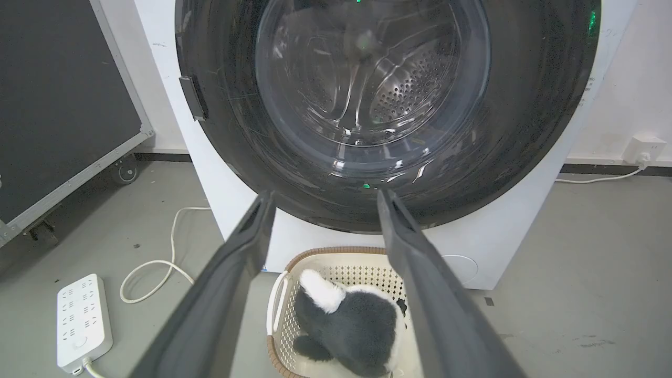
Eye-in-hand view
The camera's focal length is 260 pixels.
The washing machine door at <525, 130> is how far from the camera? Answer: 30.2 cm
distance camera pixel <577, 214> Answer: 75.8 cm
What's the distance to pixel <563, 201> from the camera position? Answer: 81.0 cm
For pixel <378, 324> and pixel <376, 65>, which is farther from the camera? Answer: pixel <378, 324>
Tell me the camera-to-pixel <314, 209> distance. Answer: 42.0 cm
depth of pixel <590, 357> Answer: 45.5 cm
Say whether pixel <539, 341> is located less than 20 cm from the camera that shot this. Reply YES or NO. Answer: NO
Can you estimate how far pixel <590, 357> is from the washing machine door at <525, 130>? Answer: 50.5 cm
